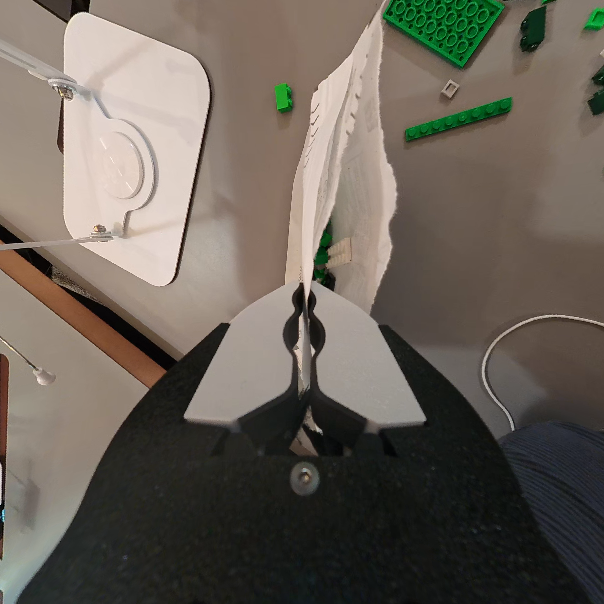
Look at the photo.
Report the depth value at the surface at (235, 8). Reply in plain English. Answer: 19.9 cm.
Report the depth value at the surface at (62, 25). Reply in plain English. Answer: 24.5 cm.
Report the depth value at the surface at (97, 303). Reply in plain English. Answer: 35.0 cm.
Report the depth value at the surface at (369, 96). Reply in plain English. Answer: 10.4 cm.
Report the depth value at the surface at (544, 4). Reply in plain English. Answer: 15.2 cm.
